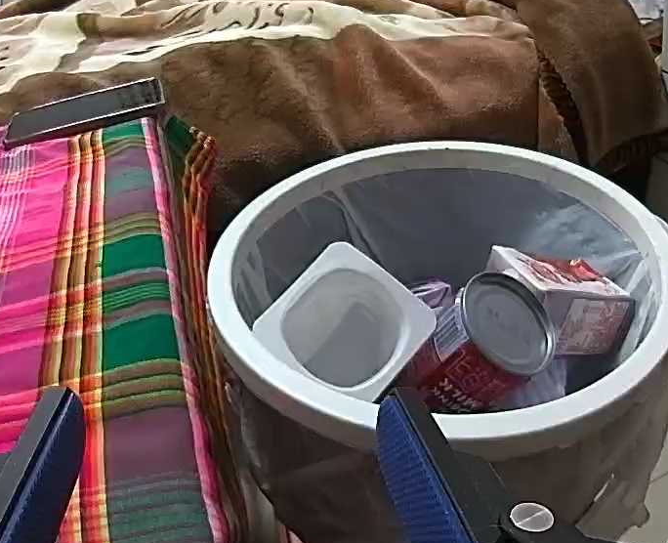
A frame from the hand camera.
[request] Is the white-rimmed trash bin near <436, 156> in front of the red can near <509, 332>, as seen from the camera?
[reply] no
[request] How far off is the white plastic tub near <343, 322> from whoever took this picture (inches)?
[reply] approx. 10.6 inches
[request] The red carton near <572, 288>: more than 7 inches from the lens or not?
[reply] yes
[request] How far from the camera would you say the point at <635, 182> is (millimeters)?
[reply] approx. 895 millimeters
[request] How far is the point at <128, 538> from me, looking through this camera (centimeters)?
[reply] approx. 18.1 centimeters
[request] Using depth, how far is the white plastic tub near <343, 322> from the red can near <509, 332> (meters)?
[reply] approx. 0.074 meters
